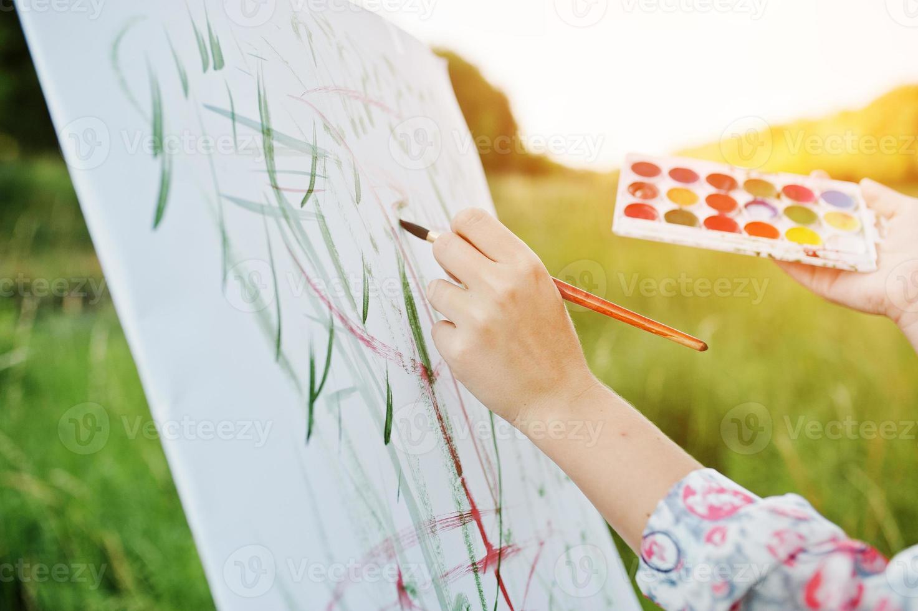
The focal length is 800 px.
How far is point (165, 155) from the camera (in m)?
0.29
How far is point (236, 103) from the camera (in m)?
0.33
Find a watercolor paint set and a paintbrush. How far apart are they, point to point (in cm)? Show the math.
Watercolor paint set: at (746, 211), depth ~ 53.8 cm
Paintbrush: at (594, 303), depth ~ 38.4 cm
Gap across the image ~ 14.2 cm
Depth gap = 53.8 - 38.4 = 15.4 cm
Straight-line distance = sqrt(gap across the image**2 + depth gap**2) = sqrt(14.2**2 + 15.4**2) = 20.9 cm
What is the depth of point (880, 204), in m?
0.56
